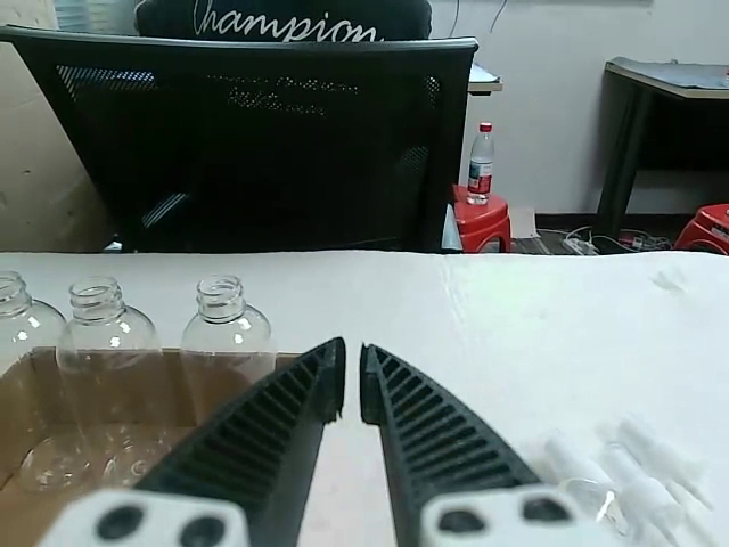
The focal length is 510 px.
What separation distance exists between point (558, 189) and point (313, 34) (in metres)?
1.705

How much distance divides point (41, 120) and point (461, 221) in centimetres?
106.3

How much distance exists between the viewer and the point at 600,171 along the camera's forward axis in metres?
2.197

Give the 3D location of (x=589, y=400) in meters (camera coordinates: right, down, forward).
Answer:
(0.133, 0.078, 0.320)

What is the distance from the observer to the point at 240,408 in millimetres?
109

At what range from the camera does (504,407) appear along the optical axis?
31.4 cm

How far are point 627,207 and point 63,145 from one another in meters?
2.116

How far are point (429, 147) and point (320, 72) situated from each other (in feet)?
0.532

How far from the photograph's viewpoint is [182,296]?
1.367ft

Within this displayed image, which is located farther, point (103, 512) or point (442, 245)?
point (442, 245)

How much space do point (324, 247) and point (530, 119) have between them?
1658 millimetres

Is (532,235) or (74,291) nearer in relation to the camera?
(74,291)

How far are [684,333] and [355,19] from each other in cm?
65.1

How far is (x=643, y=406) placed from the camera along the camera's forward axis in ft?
1.038

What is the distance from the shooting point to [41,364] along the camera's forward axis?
0.232 metres

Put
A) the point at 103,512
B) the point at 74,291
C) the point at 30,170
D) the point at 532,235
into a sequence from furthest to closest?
the point at 532,235
the point at 30,170
the point at 74,291
the point at 103,512

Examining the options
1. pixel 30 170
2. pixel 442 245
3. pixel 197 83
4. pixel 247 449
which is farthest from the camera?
pixel 30 170

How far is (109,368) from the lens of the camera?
0.215 metres

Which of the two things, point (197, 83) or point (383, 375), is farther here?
point (197, 83)

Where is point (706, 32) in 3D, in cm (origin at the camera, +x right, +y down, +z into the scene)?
(125.5, -91.2, 193.3)

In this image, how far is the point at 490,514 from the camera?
7.6 cm

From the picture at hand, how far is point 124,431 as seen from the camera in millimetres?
237

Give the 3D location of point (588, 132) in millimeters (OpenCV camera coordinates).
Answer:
(876, -578, 2111)
